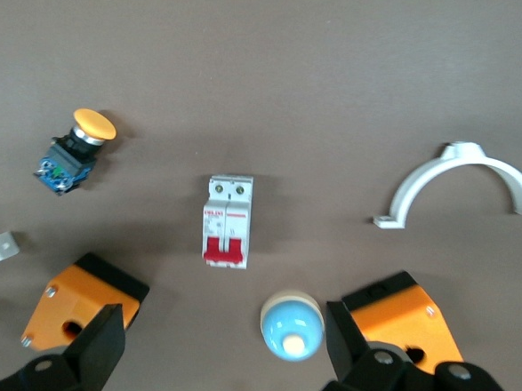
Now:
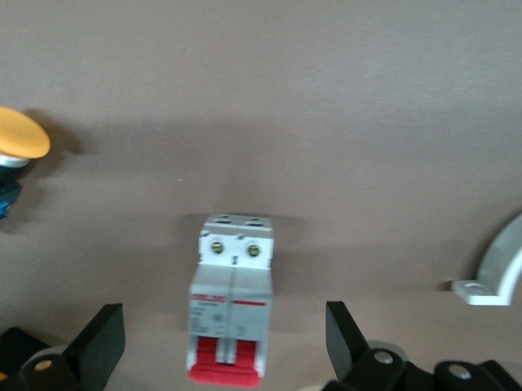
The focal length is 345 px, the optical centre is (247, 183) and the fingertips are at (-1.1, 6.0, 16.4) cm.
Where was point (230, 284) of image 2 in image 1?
[226, 206]
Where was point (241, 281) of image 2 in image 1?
[232, 205]
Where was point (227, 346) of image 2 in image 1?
[224, 241]
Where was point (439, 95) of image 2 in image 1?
[357, 96]
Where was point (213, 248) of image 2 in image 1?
[217, 189]
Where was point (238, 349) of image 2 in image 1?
[231, 243]
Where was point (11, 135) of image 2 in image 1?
[95, 125]
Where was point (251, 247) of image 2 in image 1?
[238, 188]
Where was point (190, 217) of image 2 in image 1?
[203, 177]
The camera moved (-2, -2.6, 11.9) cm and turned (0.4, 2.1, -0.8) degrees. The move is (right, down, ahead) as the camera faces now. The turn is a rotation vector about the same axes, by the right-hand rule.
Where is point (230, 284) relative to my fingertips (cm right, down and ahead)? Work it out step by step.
Match in image 1: (226, 206)
Lens distortion: small
Without the rotation = (226, 206) rotated by (-0.4, -2.1, 0.8) degrees = (213, 208)
Parallax in y = 208 - 284 = -76 px
Pixels from centre = 208 - 183 = 25 px
Depth = (focal length · move down - pixels from centre · move ahead) / parallax = (345 · (-2.6) - 25 · 11.9) / (-76) = (-897 - 297.5) / (-76) = -1194.5 / (-76) = 15.7 cm
Right of the camera = (x - centre x) · depth / focal length = (230 - 247) · 15.7 / 345 = -0.8 cm
Down from the camera = (y - centre y) · depth / focal length = (284 - 183) · 15.7 / 345 = 4.6 cm
Offset = (right, down, depth) - fingertips = (-0.8, 4.6, 15.7) - (-1.1, 6.0, 16.4) = (0.3, -1.4, -0.7) cm
Between the fingers? maybe
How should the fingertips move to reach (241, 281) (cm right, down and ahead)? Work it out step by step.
Match in image 1: (232, 205)
Lens distortion: small
Without the rotation = (232, 205) rotated by (-0.4, -2.1, 0.8) degrees = (219, 207)
Parallax in y = 207 - 281 = -74 px
Pixels from centre = 207 - 183 = 24 px
Depth = (focal length · move down - pixels from centre · move ahead) / parallax = (345 · (-2.6) - 24 · 11.9) / (-74) = (-897 - 285.6) / (-74) = -1182.6 / (-74) = 16.0 cm
Right of the camera = (x - centre x) · depth / focal length = (241 - 247) · 16.0 / 345 = -0.3 cm
Down from the camera = (y - centre y) · depth / focal length = (281 - 183) · 16.0 / 345 = 4.5 cm
Offset = (right, down, depth) - fingertips = (-0.3, 4.5, 16.0) - (-1.1, 6.0, 16.4) = (0.8, -1.5, -0.4) cm
Between the fingers? maybe
